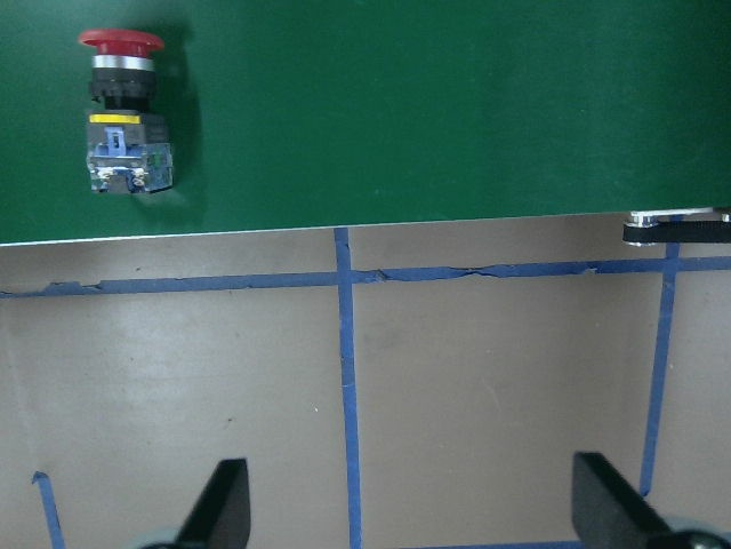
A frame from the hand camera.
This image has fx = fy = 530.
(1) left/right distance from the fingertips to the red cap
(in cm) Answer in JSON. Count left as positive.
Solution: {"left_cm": 13.9}
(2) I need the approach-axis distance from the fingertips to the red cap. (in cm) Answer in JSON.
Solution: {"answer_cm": 11.4}
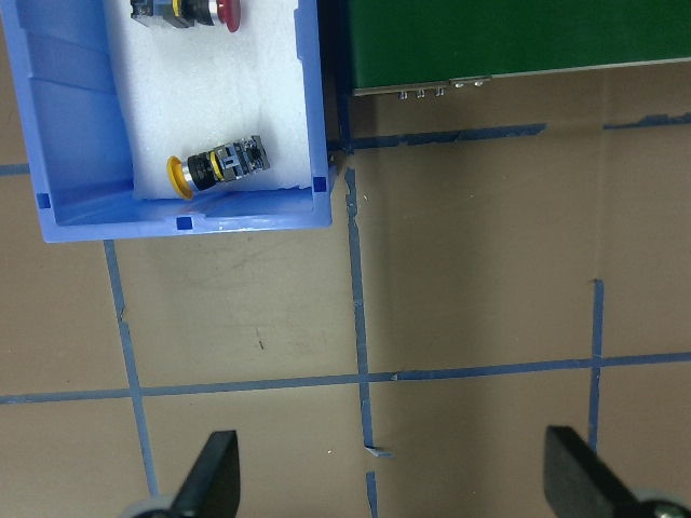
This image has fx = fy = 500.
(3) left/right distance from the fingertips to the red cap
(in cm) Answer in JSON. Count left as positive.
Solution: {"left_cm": 10.7}
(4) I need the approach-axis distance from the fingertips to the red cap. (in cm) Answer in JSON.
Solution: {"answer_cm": 26.0}
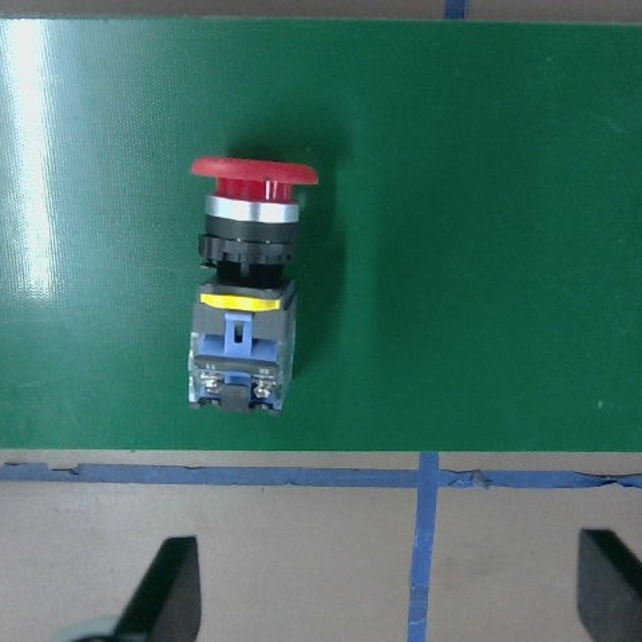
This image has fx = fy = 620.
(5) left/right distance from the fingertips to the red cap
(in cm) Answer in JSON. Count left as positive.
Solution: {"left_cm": 3.9}
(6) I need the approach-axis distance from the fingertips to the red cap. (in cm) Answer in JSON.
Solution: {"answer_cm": 2.9}
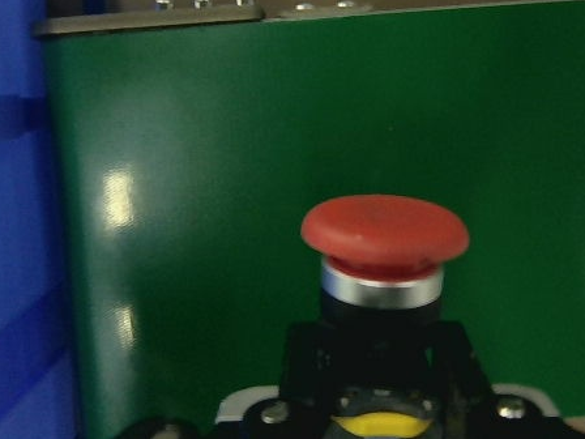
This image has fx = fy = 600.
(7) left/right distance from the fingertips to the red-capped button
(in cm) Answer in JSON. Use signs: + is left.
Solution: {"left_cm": -0.2}
